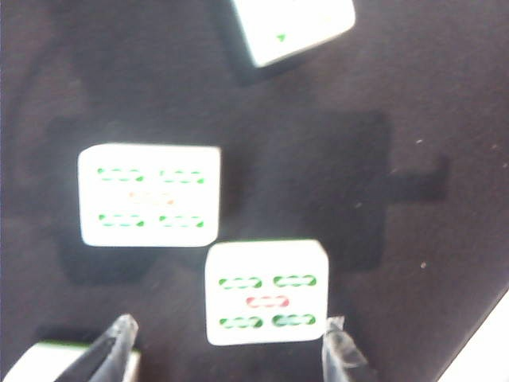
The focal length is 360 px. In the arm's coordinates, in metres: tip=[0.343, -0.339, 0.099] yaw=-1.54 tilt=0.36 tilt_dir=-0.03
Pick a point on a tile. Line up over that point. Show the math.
Tile: at (266, 292)
Where the gripper would land: (233, 281)
Error right in the picture ≈ 0.012 m
Error up in the picture ≈ -0.004 m
Picture right, in the arm's axes = (cos(yaw), sin(yaw)) = (cos(-1.54), sin(-1.54)) = (0.031, -1.000)
Picture up, in the arm's axes = (-sin(yaw), cos(yaw)) = (1.000, 0.031)
Move = error right × picture right + error up × picture up = 0.012 × (0.031, -1.000) + (-0.004) × (1.000, 0.031) = (-0.004, -0.012) m
New position = tip + move = (0.343, -0.339) + (-0.004, -0.012) = (0.339, -0.351) m
Length of the move = √((-0.004)² + (-0.012)²) = 0.013 m
Lined up before the move (within 0.02 m)? 0.013 < 0.02, so yes
